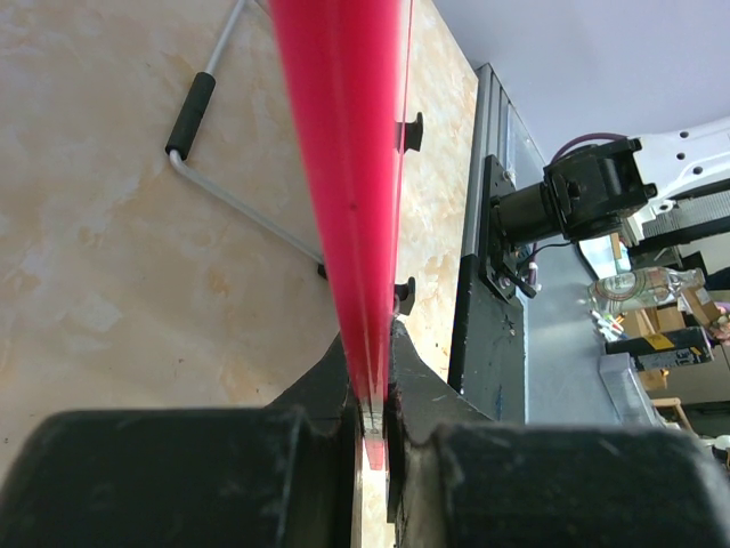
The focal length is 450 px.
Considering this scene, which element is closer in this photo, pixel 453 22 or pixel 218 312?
pixel 218 312

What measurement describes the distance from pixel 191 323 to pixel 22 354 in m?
0.062

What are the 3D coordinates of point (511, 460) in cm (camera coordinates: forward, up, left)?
(3.3, -1.4, -1.0)

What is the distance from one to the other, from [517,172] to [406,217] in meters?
0.349

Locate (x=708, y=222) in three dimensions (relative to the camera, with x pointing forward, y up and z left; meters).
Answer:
(4.395, 0.525, -3.374)

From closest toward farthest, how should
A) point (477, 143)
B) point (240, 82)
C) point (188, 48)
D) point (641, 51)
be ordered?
1. point (188, 48)
2. point (240, 82)
3. point (477, 143)
4. point (641, 51)

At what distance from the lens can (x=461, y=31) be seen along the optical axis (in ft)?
2.138

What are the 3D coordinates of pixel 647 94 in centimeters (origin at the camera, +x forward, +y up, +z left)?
(68.0, 27.8, -42.7)

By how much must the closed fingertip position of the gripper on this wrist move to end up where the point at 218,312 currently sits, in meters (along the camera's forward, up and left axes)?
(0.060, 0.001, 0.073)

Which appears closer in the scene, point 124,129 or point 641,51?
point 124,129

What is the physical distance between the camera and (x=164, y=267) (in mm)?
195

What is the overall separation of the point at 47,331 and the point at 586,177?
42.5 cm

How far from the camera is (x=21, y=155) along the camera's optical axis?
162 millimetres

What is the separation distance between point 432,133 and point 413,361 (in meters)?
0.393

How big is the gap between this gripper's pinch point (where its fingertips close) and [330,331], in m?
0.121

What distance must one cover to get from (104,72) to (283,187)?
0.339 feet

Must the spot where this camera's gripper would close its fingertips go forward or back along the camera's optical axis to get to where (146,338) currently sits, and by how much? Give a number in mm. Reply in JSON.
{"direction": "forward", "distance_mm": 32}

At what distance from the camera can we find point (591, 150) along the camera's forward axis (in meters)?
0.410

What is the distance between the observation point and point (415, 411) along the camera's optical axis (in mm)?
81

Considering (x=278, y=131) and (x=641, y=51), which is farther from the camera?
(x=641, y=51)

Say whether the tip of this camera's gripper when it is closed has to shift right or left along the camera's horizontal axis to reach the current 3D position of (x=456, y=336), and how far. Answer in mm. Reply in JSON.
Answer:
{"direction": "right", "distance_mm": 76}

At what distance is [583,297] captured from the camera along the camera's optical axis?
30.25 inches

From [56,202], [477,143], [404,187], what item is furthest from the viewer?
[477,143]

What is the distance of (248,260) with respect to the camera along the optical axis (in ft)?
0.760

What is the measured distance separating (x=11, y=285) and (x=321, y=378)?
0.407 feet

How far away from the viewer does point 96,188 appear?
0.180 meters

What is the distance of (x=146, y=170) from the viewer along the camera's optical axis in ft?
0.655
